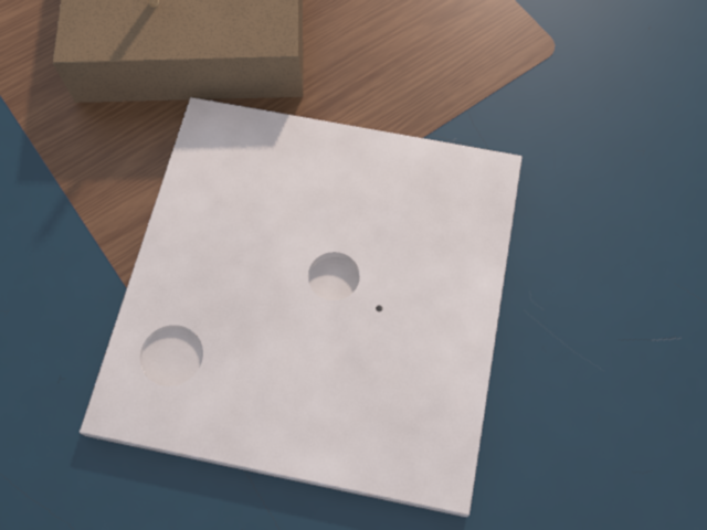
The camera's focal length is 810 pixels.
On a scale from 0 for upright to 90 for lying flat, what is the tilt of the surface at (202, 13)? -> around 90 degrees
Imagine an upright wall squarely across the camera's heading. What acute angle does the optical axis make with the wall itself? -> around 22 degrees
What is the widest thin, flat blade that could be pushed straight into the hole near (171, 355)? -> around 0.03 m
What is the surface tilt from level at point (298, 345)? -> around 0 degrees
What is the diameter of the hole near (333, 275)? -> around 0.03 m
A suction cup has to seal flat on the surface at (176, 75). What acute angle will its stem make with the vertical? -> around 90 degrees
